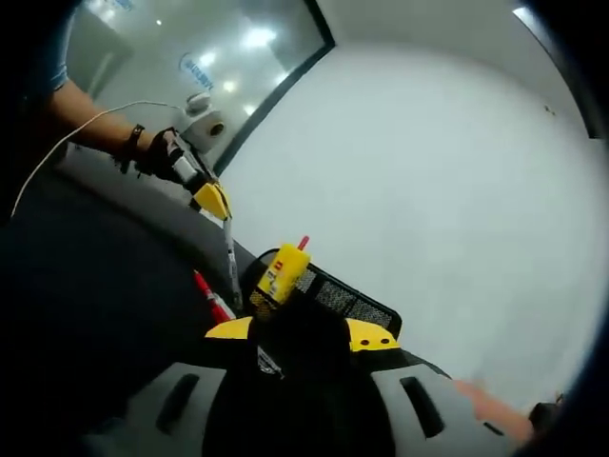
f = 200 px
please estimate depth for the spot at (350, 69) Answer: 0.88 meters
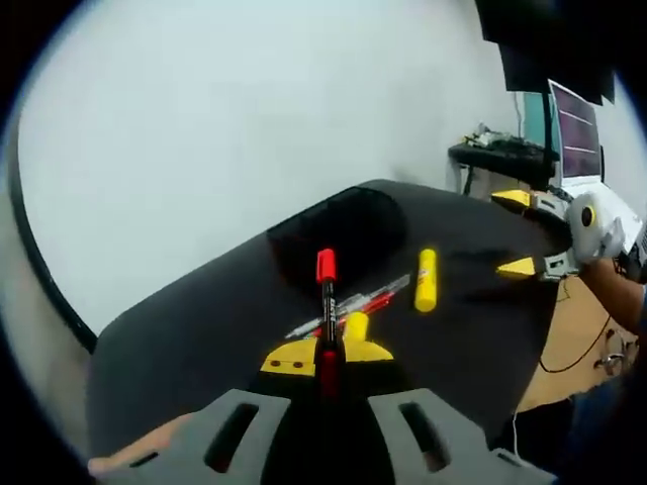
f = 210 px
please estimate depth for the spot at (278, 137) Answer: 0.55 meters
